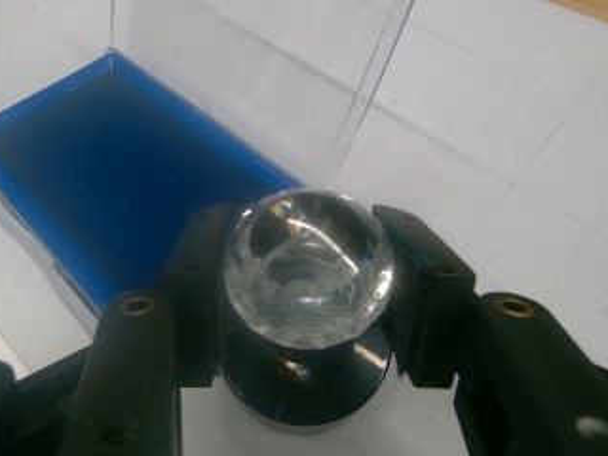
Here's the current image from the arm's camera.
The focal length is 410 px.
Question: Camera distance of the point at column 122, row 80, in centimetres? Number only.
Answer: 19.1

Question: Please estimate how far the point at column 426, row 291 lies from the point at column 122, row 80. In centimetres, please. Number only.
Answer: 17.8

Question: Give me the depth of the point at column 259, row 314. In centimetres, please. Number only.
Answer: 7.9

